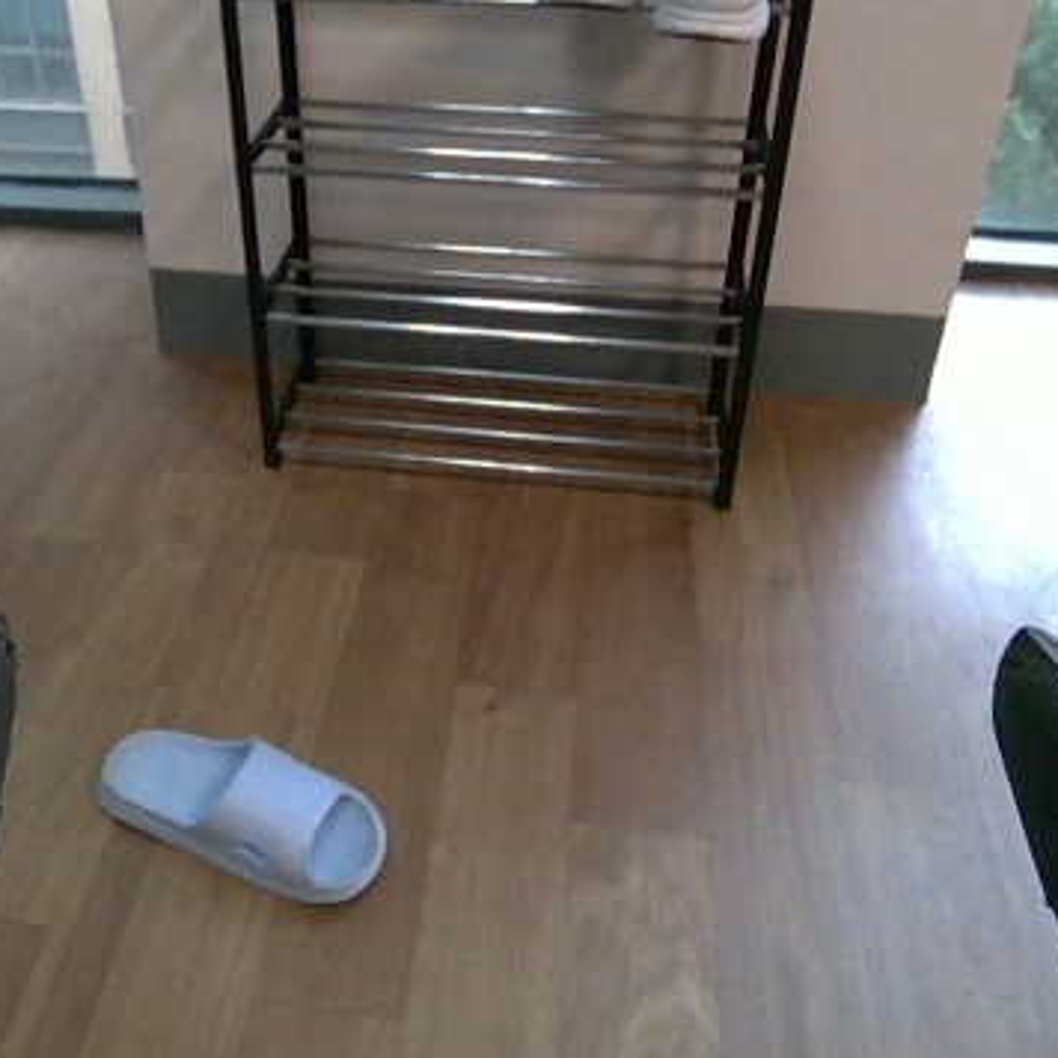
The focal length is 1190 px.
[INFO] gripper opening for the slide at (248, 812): 83mm
